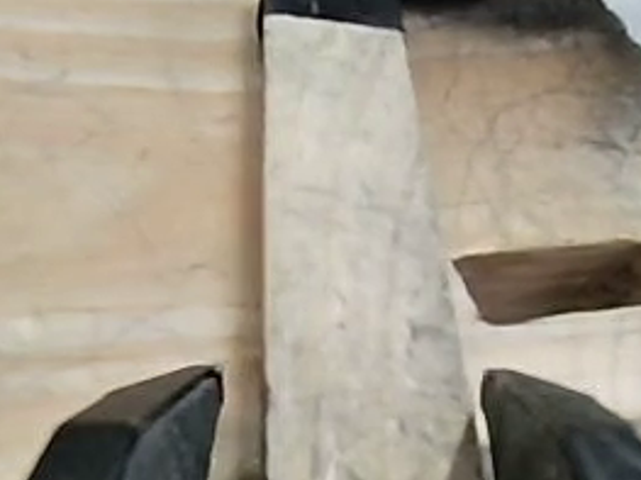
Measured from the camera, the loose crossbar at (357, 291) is 4 inches away.
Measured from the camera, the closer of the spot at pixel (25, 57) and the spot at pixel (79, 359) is the spot at pixel (79, 359).
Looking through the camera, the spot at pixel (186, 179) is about 5 inches away.
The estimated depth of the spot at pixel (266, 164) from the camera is 5 inches.
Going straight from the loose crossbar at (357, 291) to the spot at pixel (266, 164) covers 1 inch.
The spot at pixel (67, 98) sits 6 inches from the camera.
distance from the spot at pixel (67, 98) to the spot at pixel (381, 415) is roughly 4 inches
